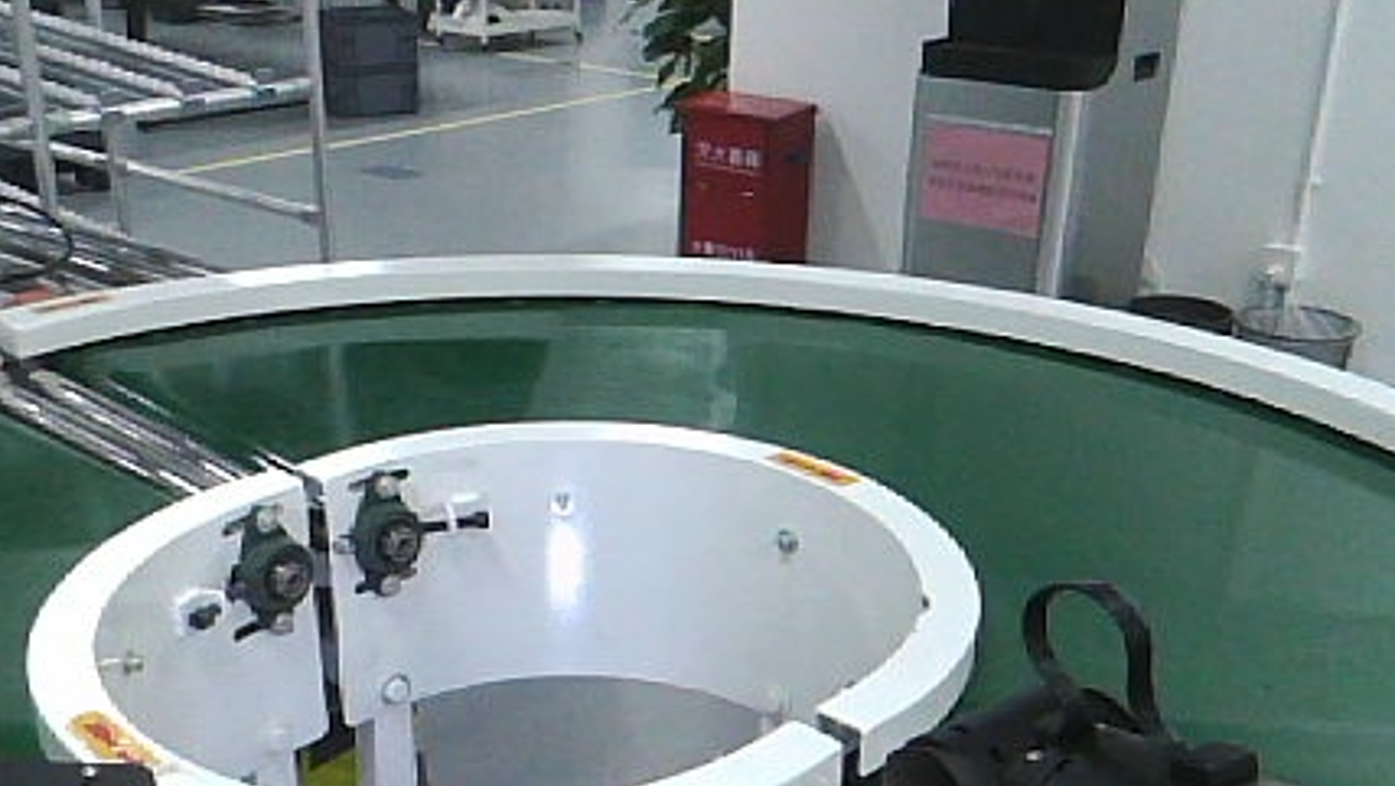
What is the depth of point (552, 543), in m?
1.387
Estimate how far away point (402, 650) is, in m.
1.378
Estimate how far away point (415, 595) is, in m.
1.362
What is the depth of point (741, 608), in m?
1.355
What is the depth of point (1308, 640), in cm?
112.9
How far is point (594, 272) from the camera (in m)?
1.817
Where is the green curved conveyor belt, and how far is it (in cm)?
(1377, 624), 113.7 cm
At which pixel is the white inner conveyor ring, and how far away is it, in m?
(457, 644), 1.402 m
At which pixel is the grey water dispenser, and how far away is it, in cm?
(1041, 135), 323.7 cm
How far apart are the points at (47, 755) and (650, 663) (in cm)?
59.2
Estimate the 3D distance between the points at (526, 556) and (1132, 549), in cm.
50.0
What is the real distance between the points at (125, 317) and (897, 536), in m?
0.925
